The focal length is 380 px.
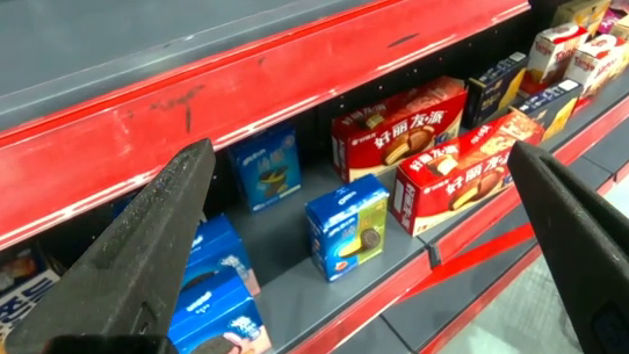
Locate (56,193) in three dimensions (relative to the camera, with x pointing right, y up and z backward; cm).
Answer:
(-10.9, -0.7, -16.5)

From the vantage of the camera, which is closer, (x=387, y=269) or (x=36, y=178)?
(x=36, y=178)

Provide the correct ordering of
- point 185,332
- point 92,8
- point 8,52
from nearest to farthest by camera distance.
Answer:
1. point 8,52
2. point 92,8
3. point 185,332

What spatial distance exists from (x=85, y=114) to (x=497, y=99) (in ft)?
2.315

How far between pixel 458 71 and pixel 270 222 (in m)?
0.446

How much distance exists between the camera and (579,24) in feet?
2.481

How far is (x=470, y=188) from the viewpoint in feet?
1.820

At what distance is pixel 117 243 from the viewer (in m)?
0.084

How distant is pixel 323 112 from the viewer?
64.6 cm

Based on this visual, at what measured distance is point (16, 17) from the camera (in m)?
0.214

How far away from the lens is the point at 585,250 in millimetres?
86

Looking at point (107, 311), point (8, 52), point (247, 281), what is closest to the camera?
point (107, 311)

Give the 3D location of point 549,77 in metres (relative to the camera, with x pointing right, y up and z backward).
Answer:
(0.451, 0.192, -0.720)

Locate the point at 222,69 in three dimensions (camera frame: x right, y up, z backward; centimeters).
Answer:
(-4.5, 5.2, -18.5)

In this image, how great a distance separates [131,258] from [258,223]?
0.516 meters

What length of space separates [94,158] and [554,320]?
1.118 metres

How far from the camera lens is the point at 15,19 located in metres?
0.213

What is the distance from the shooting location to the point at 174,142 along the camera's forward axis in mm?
183

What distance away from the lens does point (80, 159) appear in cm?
16.6

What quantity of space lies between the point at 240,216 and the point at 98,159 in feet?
1.428

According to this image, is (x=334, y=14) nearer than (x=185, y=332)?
Yes

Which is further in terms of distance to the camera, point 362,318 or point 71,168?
point 362,318

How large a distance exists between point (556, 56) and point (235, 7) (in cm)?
69.5
